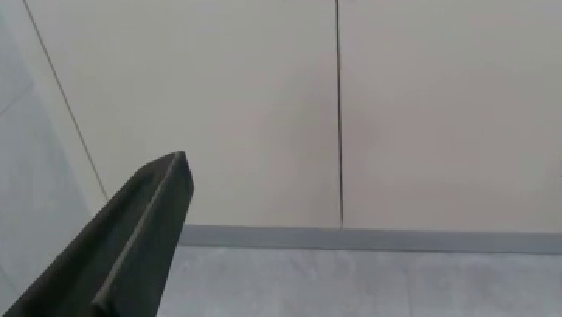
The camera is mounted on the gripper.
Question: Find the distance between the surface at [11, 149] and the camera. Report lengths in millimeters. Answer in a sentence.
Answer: The distance from the camera to the surface at [11, 149] is 759 mm.

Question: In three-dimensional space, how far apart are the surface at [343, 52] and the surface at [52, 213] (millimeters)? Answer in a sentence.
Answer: The distance of the surface at [343, 52] from the surface at [52, 213] is about 535 mm.

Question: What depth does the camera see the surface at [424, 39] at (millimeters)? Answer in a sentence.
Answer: Seen from the camera, the surface at [424, 39] lies at a depth of 662 mm.

